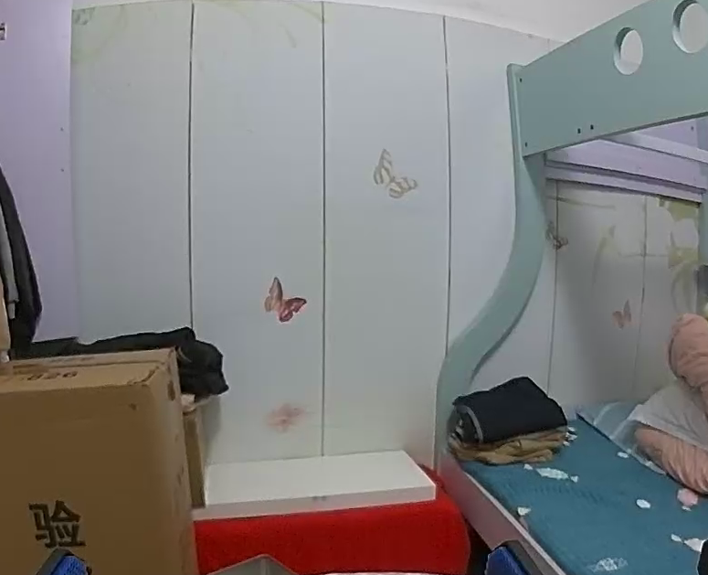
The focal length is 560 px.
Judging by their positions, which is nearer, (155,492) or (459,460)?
(155,492)

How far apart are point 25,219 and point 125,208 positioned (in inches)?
11.82

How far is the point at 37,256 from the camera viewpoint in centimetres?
143.5

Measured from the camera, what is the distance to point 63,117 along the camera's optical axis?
4.749 feet

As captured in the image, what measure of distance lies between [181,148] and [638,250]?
5.270ft

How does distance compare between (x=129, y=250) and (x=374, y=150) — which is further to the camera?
(x=374, y=150)

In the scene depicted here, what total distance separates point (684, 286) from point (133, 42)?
213.2cm

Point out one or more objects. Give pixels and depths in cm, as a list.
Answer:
- red stool [337, 537]: 138.1 cm
- cardboard box [72, 476]: 88.4 cm

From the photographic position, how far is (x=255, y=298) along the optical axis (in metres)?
1.666

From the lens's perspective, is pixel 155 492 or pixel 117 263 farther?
pixel 117 263

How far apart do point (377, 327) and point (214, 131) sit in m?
0.777

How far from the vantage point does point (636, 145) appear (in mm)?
1443

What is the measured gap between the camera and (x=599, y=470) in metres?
1.478

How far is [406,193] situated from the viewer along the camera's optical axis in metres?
1.746

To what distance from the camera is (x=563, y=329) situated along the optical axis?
188.1cm

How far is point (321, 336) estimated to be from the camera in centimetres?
171.6

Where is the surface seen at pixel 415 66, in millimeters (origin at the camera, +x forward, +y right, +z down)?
(1729, 210, -722)

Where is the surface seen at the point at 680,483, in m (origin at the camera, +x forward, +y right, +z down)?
(1.372, 0.967, 0.500)
